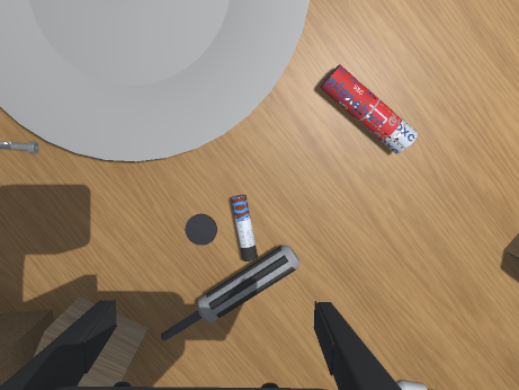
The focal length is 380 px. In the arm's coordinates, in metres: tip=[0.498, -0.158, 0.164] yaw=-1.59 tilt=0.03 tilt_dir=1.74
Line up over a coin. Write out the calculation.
Coin: at (200, 229)
Spot straight below the gripper: (231, 235)
Offset right in the picture: about -0.021 m
Offset up in the picture: about 0.005 m
Picture right, in the arm's axes = (cos(yaw), sin(yaw)) = (cos(-1.59), sin(-1.59)) = (-0.019, -1.000)
Picture up, in the arm's axes = (-sin(yaw), cos(yaw)) = (1.000, -0.019)
Move = offset right * picture right + offset up * picture up = -0.021 * (-0.019, -1.000) + 0.005 * (1.000, -0.019) = (0.005, 0.021) m
Target = tip + move = (0.498, -0.158) + (0.005, 0.021) = (0.503, -0.137) m
Length of the move = sqrt(0.005^2 + 0.021^2) = 0.022 m
Lined up before the move (within 0.02 m)? 0.022 >= 0.02, so no
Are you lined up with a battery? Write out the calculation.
Battery: at (244, 228)
Spot straight below the gripper: (231, 235)
Offset right in the picture: about 0.010 m
Offset up in the picture: about 0.008 m
Picture right, in the arm's axes = (cos(yaw), sin(yaw)) = (cos(-1.59), sin(-1.59)) = (-0.019, -1.000)
Picture up, in the arm's axes = (-sin(yaw), cos(yaw)) = (1.000, -0.019)
Move = offset right * picture right + offset up * picture up = 0.010 * (-0.019, -1.000) + 0.008 * (1.000, -0.019) = (0.008, -0.010) m
Target = tip + move = (0.498, -0.158) + (0.008, -0.010) = (0.506, -0.168) m
Length of the move = sqrt(0.008^2 + (-0.010)^2) = 0.013 m
Lined up (within 0.02 m)? 0.013 < 0.02, so yes
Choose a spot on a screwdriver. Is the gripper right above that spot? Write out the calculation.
Screwdriver: at (240, 289)
Spot straight below the gripper: (231, 235)
Offset right in the picture: about 0.008 m
Offset up in the picture: about -0.030 m
Picture right, in the arm's axes = (cos(yaw), sin(yaw)) = (cos(-1.59), sin(-1.59)) = (-0.019, -1.000)
Picture up, in the arm's axes = (-sin(yaw), cos(yaw)) = (1.000, -0.019)
Move = offset right * picture right + offset up * picture up = 0.008 * (-0.019, -1.000) + (-0.030) * (1.000, -0.019) = (-0.030, -0.007) m
Target = tip + move = (0.498, -0.158) + (-0.030, -0.007) = (0.468, -0.165) m
Length of the move = sqrt((-0.030)^2 + (-0.007)^2) = 0.031 m
Lined up (within 0.02 m)? 0.031 >= 0.02, so no
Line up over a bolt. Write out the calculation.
Bolt: at (14, 145)
Spot straight below the gripper: (231, 235)
Offset right in the picture: about -0.144 m
Offset up in the picture: about 0.059 m
Picture right, in the arm's axes = (cos(yaw), sin(yaw)) = (cos(-1.59), sin(-1.59)) = (-0.019, -1.000)
Picture up, in the arm's axes = (-sin(yaw), cos(yaw)) = (1.000, -0.019)
Move = offset right * picture right + offset up * picture up = -0.144 * (-0.019, -1.000) + 0.059 * (1.000, -0.019) = (0.062, 0.143) m
Target = tip + move = (0.498, -0.158) + (0.062, 0.143) = (0.560, -0.015) m
Length of the move = sqrt(0.062^2 + 0.143^2) = 0.156 m
Lined up before the move (within 0.02 m)? 0.156 >= 0.02, so no
